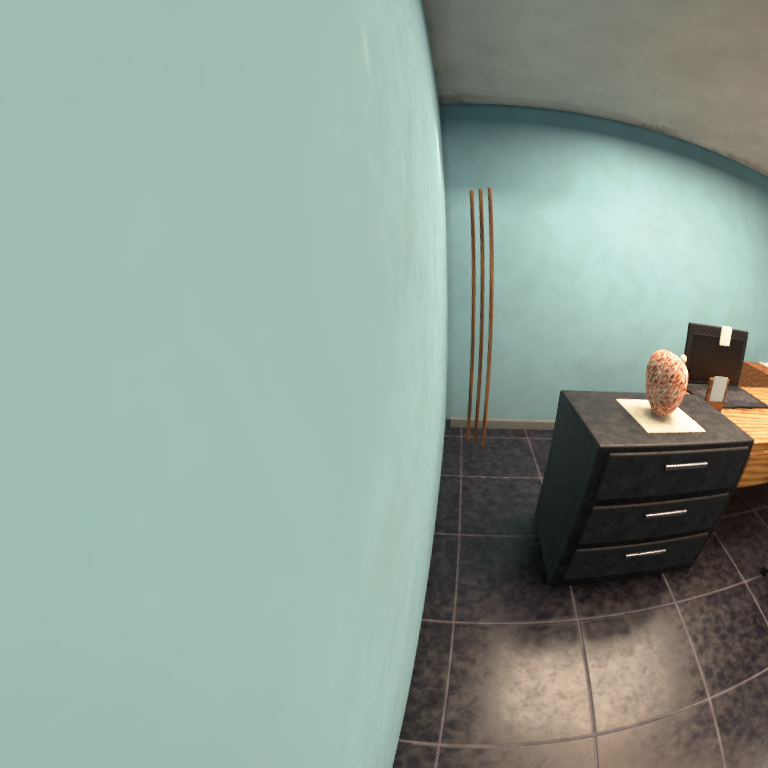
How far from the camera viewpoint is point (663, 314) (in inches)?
95.46

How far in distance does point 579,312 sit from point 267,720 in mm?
3203

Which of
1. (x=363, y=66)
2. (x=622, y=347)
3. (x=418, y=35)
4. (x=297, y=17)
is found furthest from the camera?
(x=622, y=347)

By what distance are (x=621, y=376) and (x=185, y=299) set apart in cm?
353.4

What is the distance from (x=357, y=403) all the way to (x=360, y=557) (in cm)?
11.5

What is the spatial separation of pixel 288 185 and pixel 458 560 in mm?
1882

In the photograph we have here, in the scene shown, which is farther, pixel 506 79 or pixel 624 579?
pixel 506 79

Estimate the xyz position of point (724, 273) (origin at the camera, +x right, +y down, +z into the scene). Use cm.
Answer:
(344.5, -111.8, 207.8)

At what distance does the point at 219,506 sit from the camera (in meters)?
0.080

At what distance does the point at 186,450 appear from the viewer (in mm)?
69

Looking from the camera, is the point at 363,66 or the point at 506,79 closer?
the point at 363,66

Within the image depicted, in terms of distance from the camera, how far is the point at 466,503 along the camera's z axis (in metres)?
2.076

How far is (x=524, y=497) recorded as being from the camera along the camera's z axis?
2.067 meters

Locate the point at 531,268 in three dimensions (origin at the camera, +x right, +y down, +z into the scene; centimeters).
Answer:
(125.6, -98.3, 260.5)

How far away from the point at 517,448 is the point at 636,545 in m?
1.502

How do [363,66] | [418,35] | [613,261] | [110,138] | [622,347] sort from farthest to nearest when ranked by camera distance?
[622,347] > [613,261] > [418,35] > [363,66] > [110,138]

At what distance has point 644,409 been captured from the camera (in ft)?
4.216

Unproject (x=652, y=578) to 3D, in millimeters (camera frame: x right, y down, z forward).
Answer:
(1450, 1050, 1221)

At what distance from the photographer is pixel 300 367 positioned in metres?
0.130

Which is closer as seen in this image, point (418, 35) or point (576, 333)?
point (418, 35)

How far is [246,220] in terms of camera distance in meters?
0.086

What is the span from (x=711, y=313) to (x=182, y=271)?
160.25 inches

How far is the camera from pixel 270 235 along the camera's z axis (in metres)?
0.100
